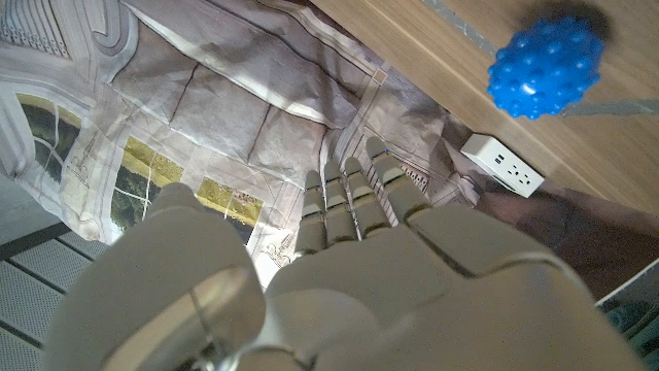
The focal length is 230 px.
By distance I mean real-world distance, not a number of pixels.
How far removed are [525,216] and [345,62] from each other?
539mm

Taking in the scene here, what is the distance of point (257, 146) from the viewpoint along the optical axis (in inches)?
22.37

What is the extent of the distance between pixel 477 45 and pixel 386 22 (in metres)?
0.144

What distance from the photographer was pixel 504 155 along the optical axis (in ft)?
1.469

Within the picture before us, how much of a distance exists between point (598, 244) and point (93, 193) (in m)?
1.182

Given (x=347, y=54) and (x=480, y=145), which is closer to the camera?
(x=480, y=145)

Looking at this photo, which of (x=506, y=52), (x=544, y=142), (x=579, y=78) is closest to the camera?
(x=579, y=78)

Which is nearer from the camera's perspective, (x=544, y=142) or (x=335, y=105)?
(x=544, y=142)

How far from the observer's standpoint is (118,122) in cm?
54.0

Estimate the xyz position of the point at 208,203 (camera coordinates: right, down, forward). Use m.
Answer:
(-0.276, 0.028, 0.550)

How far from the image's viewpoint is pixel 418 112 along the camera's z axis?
20.97 inches

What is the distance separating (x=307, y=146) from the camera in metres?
0.557

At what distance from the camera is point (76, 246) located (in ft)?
4.292

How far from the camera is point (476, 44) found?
0.249 meters

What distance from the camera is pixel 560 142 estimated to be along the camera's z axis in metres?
0.307

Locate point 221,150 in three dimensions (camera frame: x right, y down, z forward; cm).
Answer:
(-24.1, -8.6, 54.3)

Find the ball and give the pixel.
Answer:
(546, 66)

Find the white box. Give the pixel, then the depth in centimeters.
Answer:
(504,166), 45.9 centimeters

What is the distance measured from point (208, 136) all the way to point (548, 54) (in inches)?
21.76
